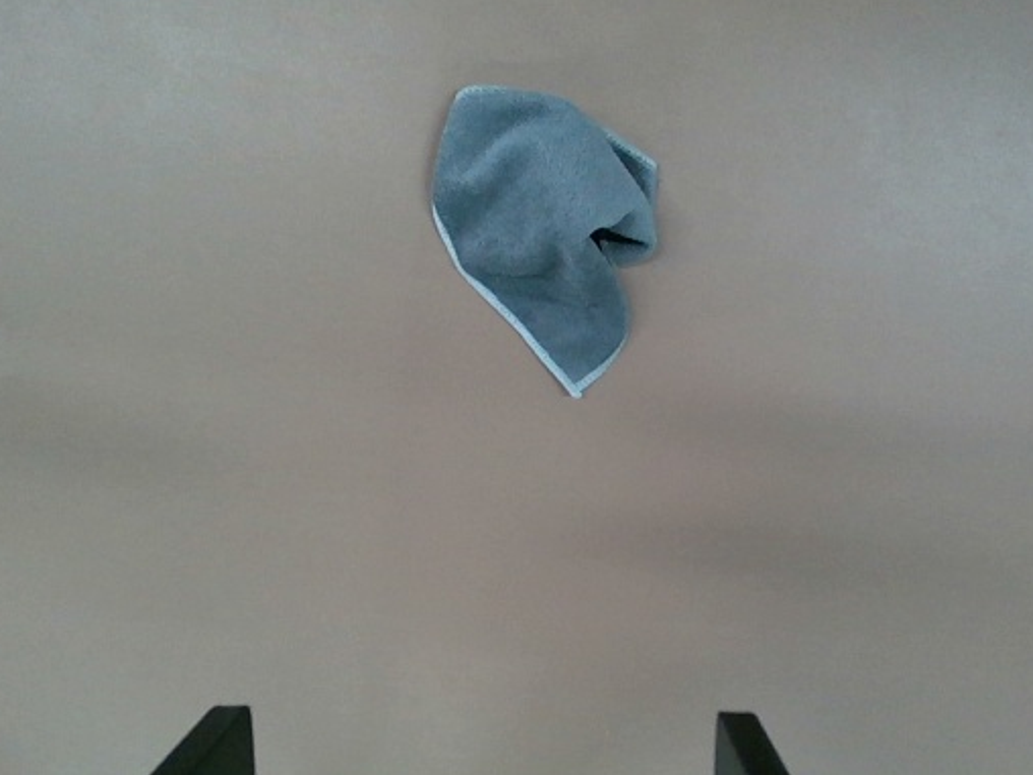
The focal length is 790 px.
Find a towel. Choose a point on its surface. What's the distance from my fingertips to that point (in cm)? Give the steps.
Where the fingertips would meet: at (492, 727), depth ≈ 16.4 cm
Towel: at (545, 198), depth ≈ 51.8 cm
Forward = object depth − fingertip depth = 51.8 − 16.4 = 35.4 cm
Right of the fingertips ≈ 1.2 cm
Down from the fingertips ≈ -21.9 cm
Distance = √(forward² + right² + down²) = √(35.4² + 1.2² + (-21.9)²) = 41.6 cm
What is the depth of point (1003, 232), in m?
0.558
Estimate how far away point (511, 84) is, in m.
0.518
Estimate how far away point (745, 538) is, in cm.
62.3
